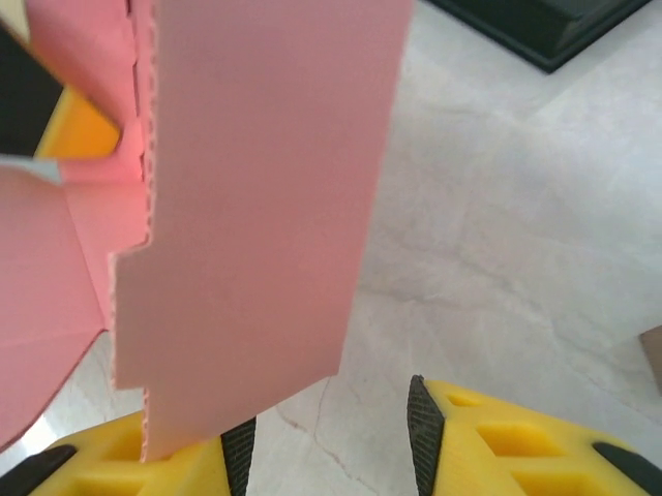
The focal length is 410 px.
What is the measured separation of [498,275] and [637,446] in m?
0.095

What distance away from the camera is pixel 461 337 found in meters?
0.203

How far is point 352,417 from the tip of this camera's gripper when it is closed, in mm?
105

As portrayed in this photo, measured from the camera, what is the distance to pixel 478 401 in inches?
3.00

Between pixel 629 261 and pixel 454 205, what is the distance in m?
0.097

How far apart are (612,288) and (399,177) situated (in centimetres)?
13.0

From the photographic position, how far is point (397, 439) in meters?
0.183

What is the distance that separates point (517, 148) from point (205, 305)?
255 mm

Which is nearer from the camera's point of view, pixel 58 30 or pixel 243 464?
pixel 243 464

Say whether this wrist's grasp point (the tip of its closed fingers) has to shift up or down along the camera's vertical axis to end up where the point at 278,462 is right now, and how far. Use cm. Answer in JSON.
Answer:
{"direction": "down", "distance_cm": 6.0}

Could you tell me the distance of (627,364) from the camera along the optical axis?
0.194 metres

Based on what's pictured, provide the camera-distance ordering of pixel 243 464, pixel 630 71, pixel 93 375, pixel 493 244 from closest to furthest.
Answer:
pixel 243 464
pixel 93 375
pixel 493 244
pixel 630 71

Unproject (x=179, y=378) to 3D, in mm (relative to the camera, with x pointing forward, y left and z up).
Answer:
(60, 22, -19)

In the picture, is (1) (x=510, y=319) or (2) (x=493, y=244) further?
(2) (x=493, y=244)

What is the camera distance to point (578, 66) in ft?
0.958

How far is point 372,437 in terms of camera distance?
0.603ft

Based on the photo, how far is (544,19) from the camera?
27.2 cm

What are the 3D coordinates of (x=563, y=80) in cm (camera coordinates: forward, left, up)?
(28.6, -16.9, 12.1)

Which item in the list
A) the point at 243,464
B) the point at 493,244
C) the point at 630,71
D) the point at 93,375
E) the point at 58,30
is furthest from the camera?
the point at 630,71

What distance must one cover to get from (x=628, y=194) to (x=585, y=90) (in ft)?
0.291

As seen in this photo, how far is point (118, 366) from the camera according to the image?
2.08 inches

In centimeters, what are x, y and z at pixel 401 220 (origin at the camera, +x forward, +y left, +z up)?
(23.7, -4.4, 1.7)

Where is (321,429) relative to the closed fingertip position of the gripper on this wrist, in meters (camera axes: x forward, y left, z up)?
(0.093, 0.004, -0.048)

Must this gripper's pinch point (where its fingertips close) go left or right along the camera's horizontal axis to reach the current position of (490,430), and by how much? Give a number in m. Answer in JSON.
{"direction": "right", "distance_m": 0.027}

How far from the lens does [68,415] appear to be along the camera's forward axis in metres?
0.192

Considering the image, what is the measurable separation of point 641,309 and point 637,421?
5.7 cm

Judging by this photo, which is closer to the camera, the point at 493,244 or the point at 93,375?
the point at 93,375
